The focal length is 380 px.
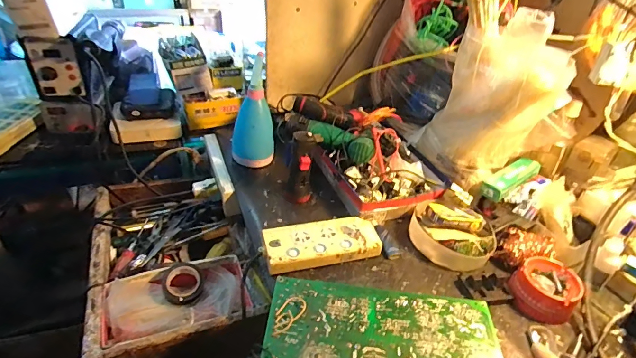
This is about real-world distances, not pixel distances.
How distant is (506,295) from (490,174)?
0.694 feet

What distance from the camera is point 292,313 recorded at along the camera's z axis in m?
0.46

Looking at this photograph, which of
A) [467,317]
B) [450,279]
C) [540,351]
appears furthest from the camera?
[450,279]

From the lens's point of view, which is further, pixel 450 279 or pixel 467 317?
pixel 450 279

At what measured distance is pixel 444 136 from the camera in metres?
0.70

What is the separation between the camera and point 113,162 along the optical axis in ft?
2.62

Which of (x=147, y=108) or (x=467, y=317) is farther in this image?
(x=147, y=108)

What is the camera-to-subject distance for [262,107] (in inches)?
28.04

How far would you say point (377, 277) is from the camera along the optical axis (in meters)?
0.56

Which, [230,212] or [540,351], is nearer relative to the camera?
[540,351]

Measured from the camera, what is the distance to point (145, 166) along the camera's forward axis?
2.578 ft

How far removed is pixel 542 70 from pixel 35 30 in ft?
2.68

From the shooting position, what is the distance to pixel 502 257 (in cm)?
60.8

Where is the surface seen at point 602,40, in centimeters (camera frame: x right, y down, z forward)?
(45.0, -21.9, 59.7)

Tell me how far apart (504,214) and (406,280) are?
0.22 meters

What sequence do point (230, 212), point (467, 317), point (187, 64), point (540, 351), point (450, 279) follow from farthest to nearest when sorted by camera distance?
point (187, 64) > point (230, 212) > point (450, 279) > point (467, 317) > point (540, 351)

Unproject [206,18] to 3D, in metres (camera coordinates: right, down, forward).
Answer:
(-0.765, -1.104, 2.595)

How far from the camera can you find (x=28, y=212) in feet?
3.02

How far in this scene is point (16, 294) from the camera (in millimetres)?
1042

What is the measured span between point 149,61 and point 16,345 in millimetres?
751

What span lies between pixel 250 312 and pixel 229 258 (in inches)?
4.89

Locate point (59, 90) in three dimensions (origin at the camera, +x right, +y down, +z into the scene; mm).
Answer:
(-521, -178, 759)

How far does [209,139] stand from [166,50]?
0.708ft
